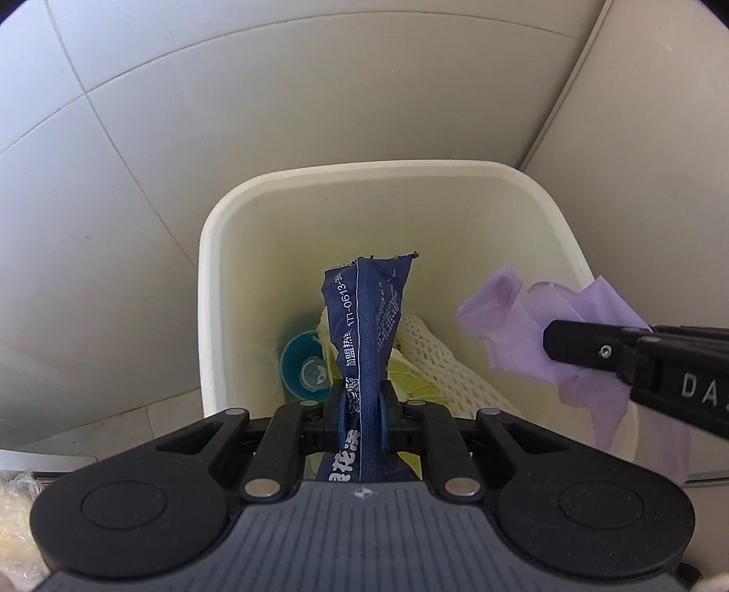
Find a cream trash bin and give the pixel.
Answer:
[207,283]

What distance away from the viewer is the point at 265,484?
0.058 meters

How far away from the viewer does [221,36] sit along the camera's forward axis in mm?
136

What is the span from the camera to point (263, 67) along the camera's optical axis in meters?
0.169

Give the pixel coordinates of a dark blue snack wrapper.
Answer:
(372, 310)

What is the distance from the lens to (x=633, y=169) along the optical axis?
0.674ft

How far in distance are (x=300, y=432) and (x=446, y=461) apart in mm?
39

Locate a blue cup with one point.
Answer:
(302,364)

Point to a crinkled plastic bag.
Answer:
(14,501)

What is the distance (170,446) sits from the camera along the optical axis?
7.0cm

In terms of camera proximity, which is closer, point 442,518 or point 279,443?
point 442,518

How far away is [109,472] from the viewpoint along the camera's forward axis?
5.1 centimetres

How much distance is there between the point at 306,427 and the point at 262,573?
54mm

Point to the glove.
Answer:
[515, 328]

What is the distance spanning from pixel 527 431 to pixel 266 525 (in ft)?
0.228

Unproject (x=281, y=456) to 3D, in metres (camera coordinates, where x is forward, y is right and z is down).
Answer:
(0.069, -0.018, 0.034)

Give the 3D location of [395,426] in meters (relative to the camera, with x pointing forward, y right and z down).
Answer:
(0.096, 0.010, 0.036)

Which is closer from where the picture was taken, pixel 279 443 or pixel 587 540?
pixel 587 540

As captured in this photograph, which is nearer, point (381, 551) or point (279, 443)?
point (381, 551)

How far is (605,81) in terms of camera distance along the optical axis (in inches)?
7.47

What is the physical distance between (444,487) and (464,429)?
0.032m

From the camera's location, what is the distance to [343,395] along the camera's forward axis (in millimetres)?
115
